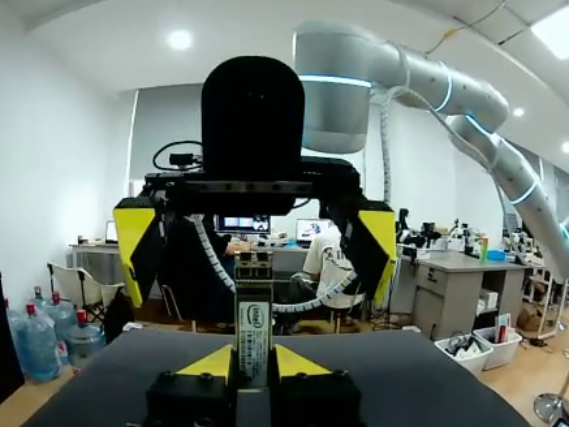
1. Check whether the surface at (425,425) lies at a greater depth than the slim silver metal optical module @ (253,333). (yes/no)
yes
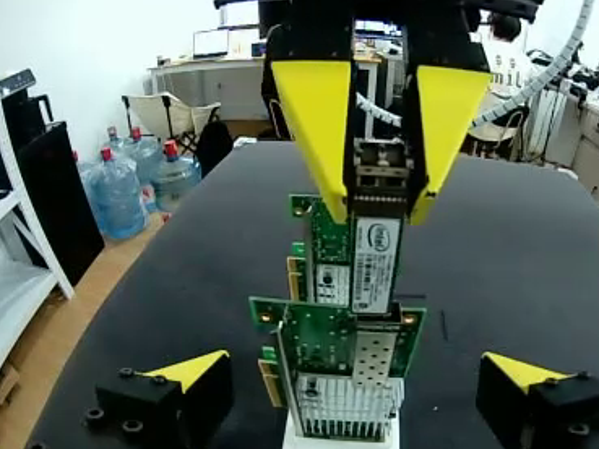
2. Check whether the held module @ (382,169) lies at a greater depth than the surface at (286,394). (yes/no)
no
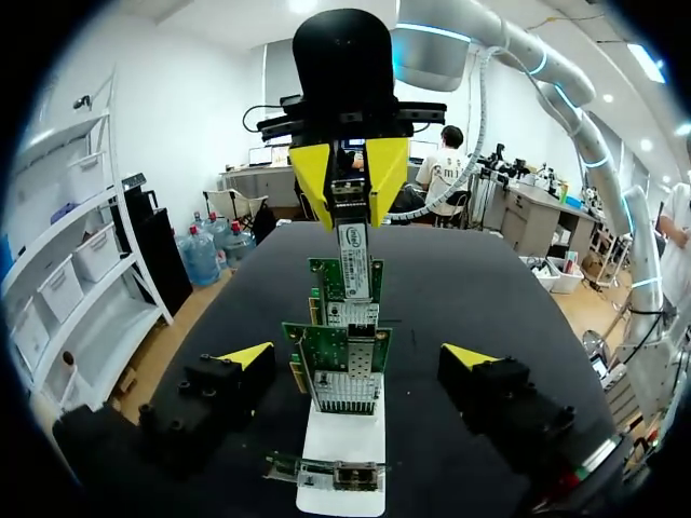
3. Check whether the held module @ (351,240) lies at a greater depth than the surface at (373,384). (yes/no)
no
